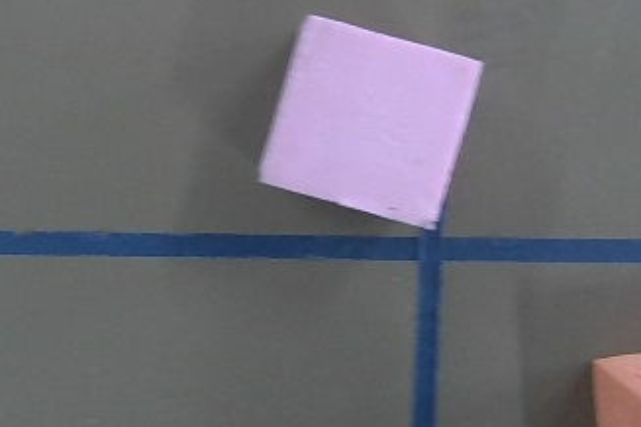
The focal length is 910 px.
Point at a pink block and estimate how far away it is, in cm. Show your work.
Location: (369, 124)
Edges: (280, 96), (459, 147)
Span in pixels = sqrt((459 - 280)**2 + (147 - 96)**2) = 186 px
Physical span ~ 6.3 cm
Distance = focal length * physical span / span in pixels = 910 * 6.3 / 186 = 30.8 cm
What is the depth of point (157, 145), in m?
0.364
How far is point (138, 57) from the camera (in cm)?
36.3
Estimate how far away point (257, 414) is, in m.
0.368
